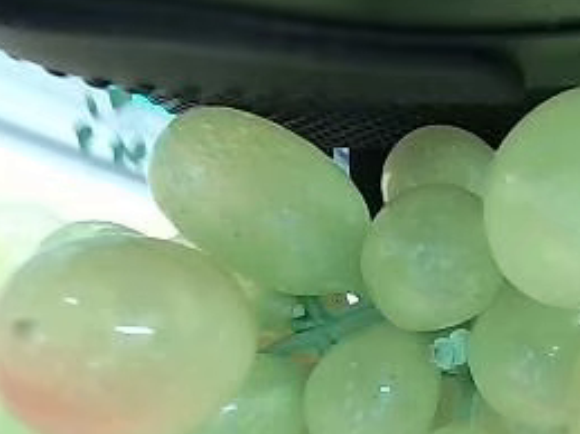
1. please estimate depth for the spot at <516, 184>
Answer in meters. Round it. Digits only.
0.06
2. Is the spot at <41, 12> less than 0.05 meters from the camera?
No.
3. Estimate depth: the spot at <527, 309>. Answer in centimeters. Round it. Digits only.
8
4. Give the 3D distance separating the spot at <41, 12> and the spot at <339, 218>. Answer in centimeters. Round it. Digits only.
4
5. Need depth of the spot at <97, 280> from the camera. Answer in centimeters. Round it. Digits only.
7
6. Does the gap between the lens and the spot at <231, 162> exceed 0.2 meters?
No.
